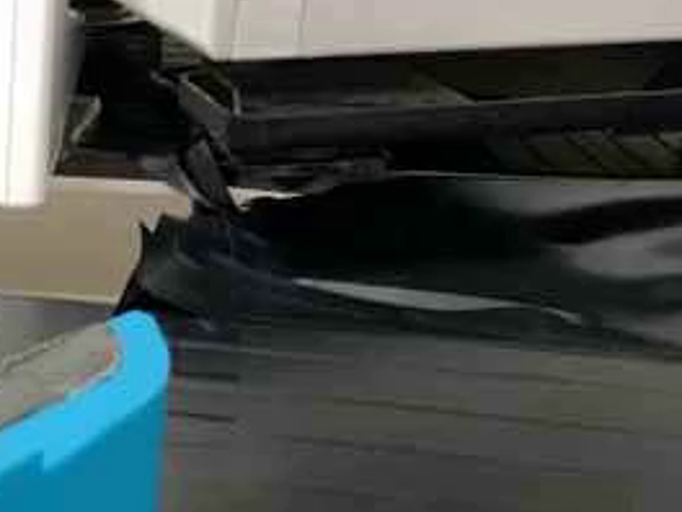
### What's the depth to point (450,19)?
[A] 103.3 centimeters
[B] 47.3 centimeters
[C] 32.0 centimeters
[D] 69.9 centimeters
C

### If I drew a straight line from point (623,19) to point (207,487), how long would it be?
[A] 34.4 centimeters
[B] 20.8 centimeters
B

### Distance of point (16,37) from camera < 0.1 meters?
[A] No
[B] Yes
A

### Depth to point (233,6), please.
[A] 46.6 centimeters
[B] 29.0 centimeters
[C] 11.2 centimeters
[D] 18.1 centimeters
B

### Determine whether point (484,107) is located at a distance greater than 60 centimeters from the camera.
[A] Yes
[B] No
B

